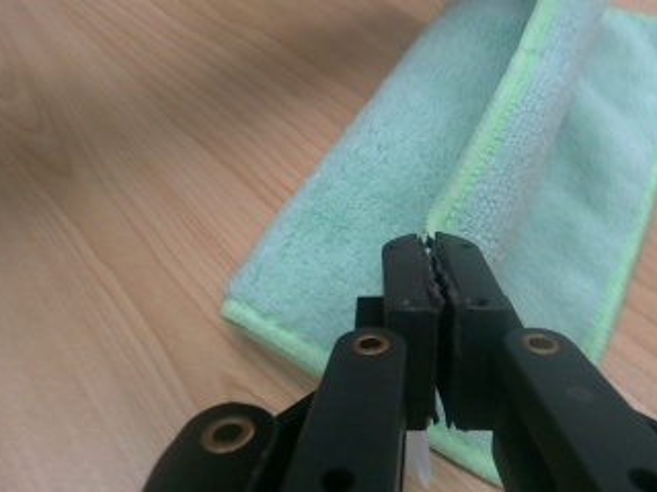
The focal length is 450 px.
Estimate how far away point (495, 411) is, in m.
0.077
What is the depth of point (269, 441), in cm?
5.6
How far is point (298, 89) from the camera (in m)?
0.232
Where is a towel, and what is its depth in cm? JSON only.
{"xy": [504, 148], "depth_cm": 16.2}
